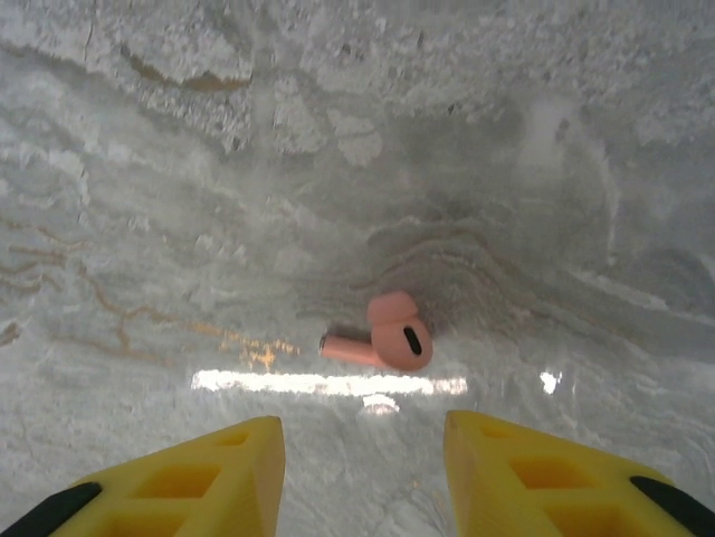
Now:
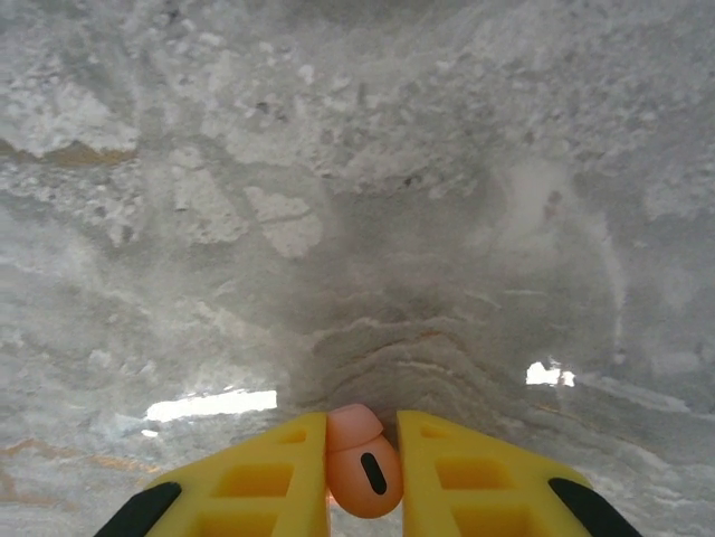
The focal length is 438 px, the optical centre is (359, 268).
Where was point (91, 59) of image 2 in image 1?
[225, 11]
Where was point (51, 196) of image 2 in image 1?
[185, 113]
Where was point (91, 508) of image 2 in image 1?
[183, 366]
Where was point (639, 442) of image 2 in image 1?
[626, 334]
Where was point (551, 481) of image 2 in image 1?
on the gripper
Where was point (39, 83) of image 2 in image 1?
[187, 28]
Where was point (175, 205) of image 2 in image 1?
[274, 122]
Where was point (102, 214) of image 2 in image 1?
[219, 127]
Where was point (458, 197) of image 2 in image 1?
[489, 122]
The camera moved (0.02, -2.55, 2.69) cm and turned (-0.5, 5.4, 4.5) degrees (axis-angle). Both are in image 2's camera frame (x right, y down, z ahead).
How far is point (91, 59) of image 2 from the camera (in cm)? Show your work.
Same point in image 1: (225, 11)
Lens distortion: small
Without the rotation = (225, 11) rotated by (0.5, -5.4, -4.5) degrees = (156, 10)
Disparity in x = 156 - 91 = 65 px
Pixels from centre = 156 - 359 = -203 px
Depth = (focal length * move right - pixels from centre * move ahead) / disparity = (438 * 0.02 - (-203) * 2.69) / 65 = (8.76 - (-546.07)) / 65 = 554.83 / 65 = 8.5 cm
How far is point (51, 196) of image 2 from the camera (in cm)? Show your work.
Same point in image 1: (185, 113)
Lens distortion: small
Without the rotation = (185, 113) rotated by (0.5, -5.4, -4.5) degrees = (122, 118)
Disparity in y = 118 - 196 = -78 px
Pixels from centre = 118 - 268 = -150 px
Depth = (focal length * move down - pixels from centre * move ahead) / disparity = (438 * (-2.55) - (-150) * 2.69) / (-78) = (-1116.9 - (-403.5)) / (-78) = -713.4 / (-78) = 9.1 cm
